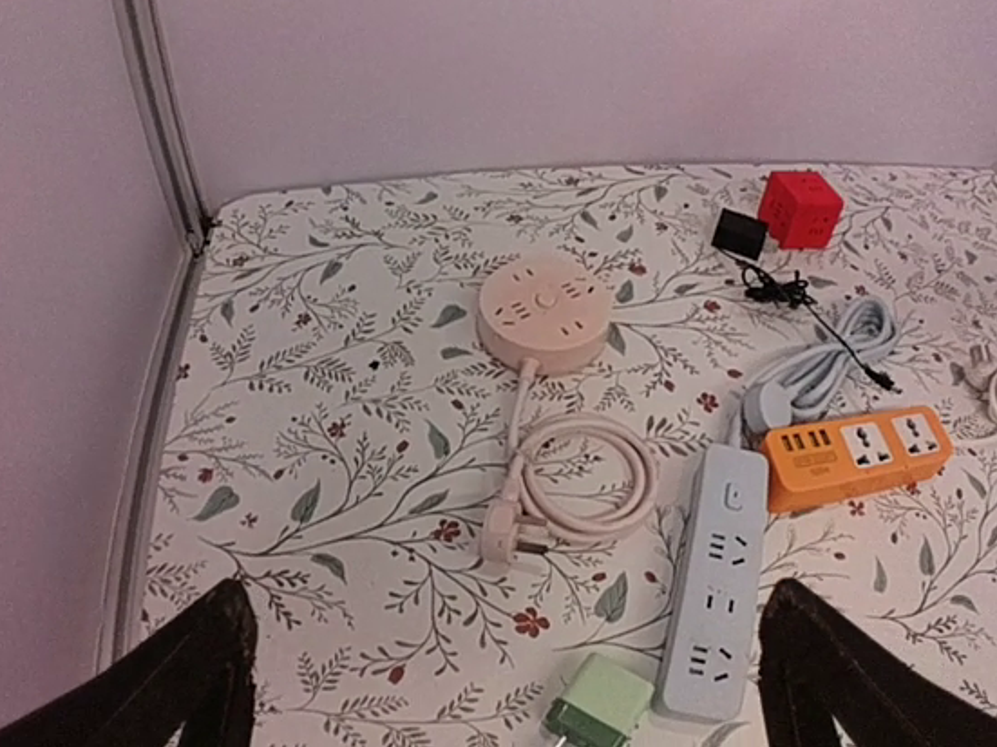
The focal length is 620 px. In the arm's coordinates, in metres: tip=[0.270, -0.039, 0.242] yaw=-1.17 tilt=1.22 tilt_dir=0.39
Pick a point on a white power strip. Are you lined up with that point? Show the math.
White power strip: pixel (719, 565)
Where the gripper would land, going straight down: (487, 742)
Error right in the image ≈ 0.128 m
Error up in the image ≈ 0.091 m
Image right, in the arm's axes = (cos(yaw), sin(yaw)) = (cos(-1.17), sin(-1.17)) = (0.390, -0.921)
Image up, in the arm's axes = (-sin(yaw), cos(yaw)) = (0.921, 0.390)
Move = error right * image right + error up * image up = 0.128 * (0.390, -0.921) + 0.091 * (0.921, 0.390) = (0.134, -0.082) m
Goal = tip + move = (0.270, -0.039) + (0.134, -0.082) = (0.404, -0.121) m
Distance to move = sqrt(0.134^2 + (-0.082)^2) = 0.157 m
Lined up (within 0.02 m)? 0.157 >= 0.02, so no
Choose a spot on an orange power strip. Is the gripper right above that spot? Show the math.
Orange power strip: pixel (835, 460)
Where the gripper would land, going straight down: (487, 742)
Error right in the image ≈ 0.225 m
Error up in the image ≈ 0.157 m
Image right, in the arm's axes = (cos(yaw), sin(yaw)) = (cos(-1.17), sin(-1.17)) = (0.390, -0.921)
Image up, in the arm's axes = (-sin(yaw), cos(yaw)) = (0.921, 0.390)
Move = error right * image right + error up * image up = 0.225 * (0.390, -0.921) + 0.157 * (0.921, 0.390) = (0.232, -0.146) m
Goal = tip + move = (0.270, -0.039) + (0.232, -0.146) = (0.502, -0.185) m
Distance to move = sqrt(0.232^2 + (-0.146)^2) = 0.274 m
Lined up (within 0.02 m)? 0.274 >= 0.02, so no
